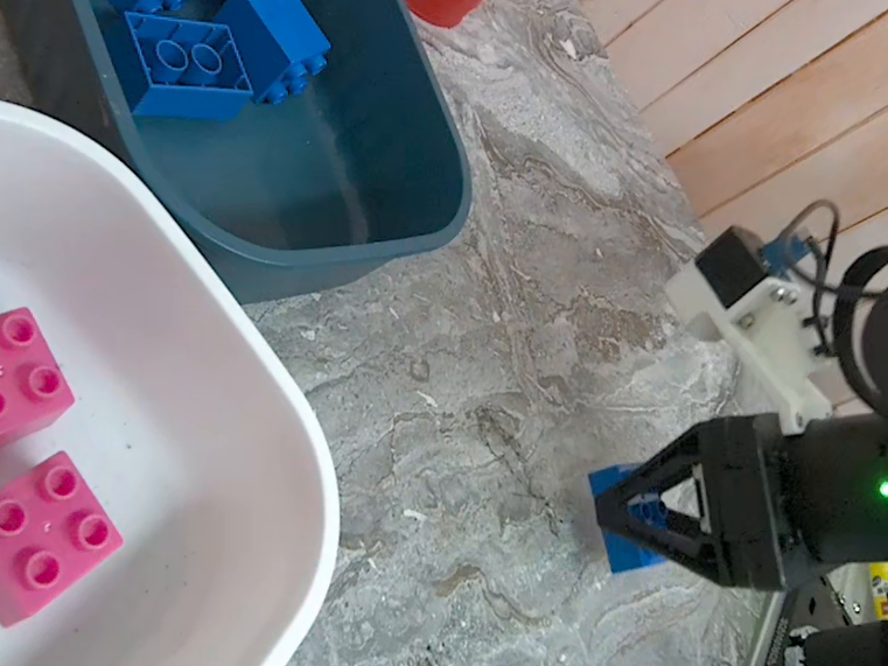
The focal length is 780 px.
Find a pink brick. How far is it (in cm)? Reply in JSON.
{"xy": [40, 532], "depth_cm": 21.9}
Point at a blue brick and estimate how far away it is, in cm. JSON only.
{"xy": [273, 27], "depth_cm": 34.7}
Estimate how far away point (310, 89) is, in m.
0.392
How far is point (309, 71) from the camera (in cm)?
37.0
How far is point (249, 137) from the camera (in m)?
0.354
